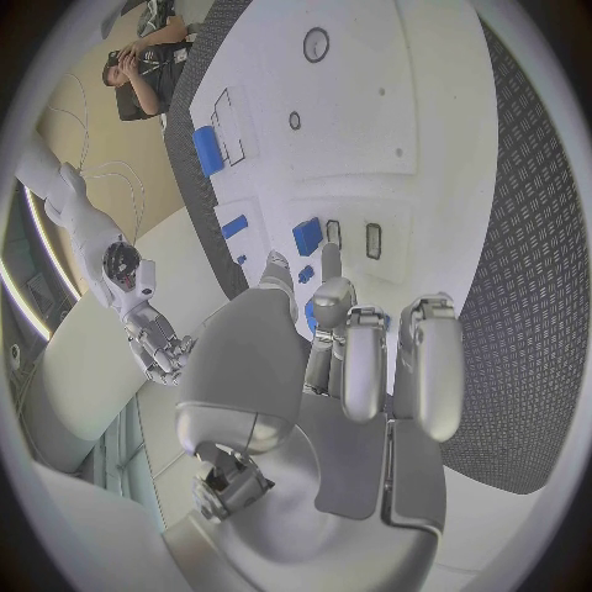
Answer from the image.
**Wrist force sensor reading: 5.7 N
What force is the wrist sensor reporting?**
The wrist force sensor reports 5.7 N.

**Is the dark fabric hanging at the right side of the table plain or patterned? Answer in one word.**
Patterned

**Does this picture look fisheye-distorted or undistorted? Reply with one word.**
Fisheye-distorted

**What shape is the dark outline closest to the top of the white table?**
It is a rounded, oval-like ring.

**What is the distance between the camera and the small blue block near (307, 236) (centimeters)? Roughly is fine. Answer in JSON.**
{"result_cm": 14}

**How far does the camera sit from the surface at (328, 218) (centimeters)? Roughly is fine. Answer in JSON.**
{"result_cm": 14}

